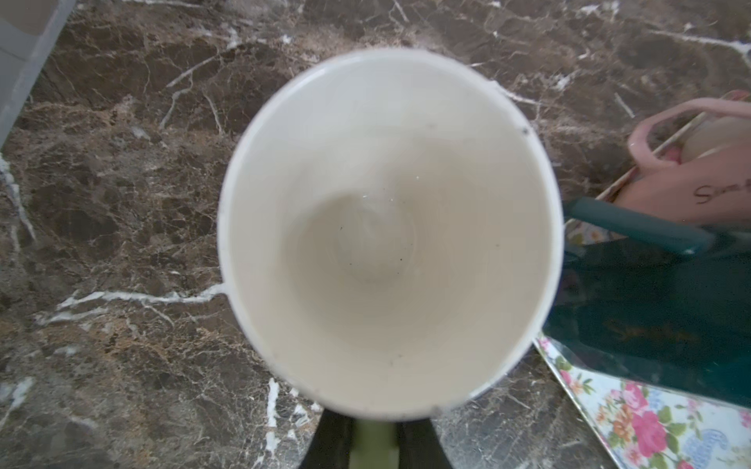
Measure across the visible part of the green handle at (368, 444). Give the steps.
Physical span: about 1.1 cm
Edges: (352, 444), (397, 444)
Apparent span = 397 - 352 = 45 px
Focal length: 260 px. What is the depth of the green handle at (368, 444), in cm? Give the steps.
Depth = focal length * physical span / apparent span = 260 * 1.1 / 45 = 6.4 cm
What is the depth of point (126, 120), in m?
0.198
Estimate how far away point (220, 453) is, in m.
0.160
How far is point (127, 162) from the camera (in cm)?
19.1
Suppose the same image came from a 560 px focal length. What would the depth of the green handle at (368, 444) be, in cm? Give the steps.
Depth = focal length * physical span / apparent span = 560 * 1.1 / 45 = 13.7 cm
